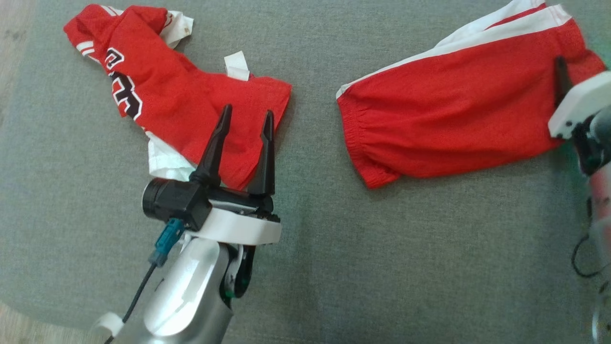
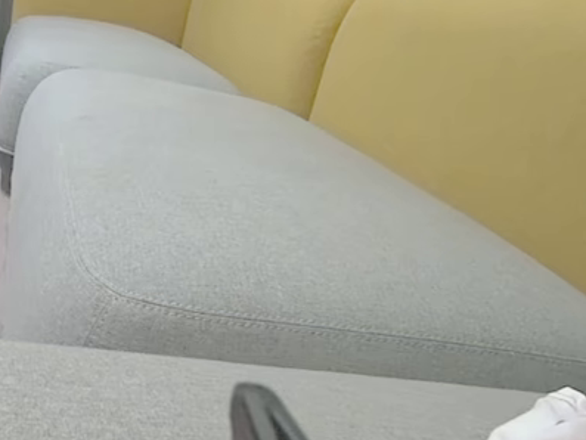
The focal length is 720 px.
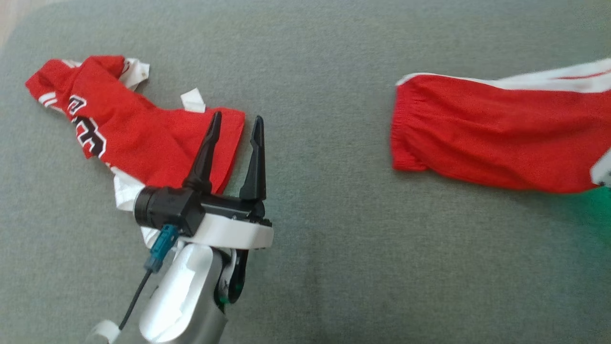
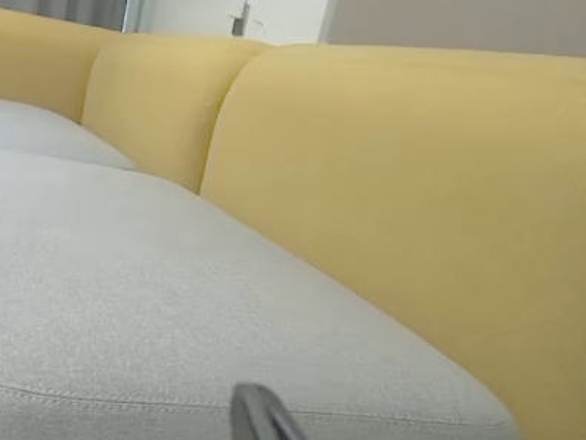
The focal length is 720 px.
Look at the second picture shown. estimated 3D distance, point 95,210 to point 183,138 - 30.3 centimeters
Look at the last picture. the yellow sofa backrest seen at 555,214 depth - 83.8 centimeters
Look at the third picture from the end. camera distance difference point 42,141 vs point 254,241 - 34.0 centimeters
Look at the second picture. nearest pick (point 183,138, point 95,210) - Point 95,210
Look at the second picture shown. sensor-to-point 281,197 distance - 75.8 centimeters
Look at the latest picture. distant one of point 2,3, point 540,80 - Point 2,3
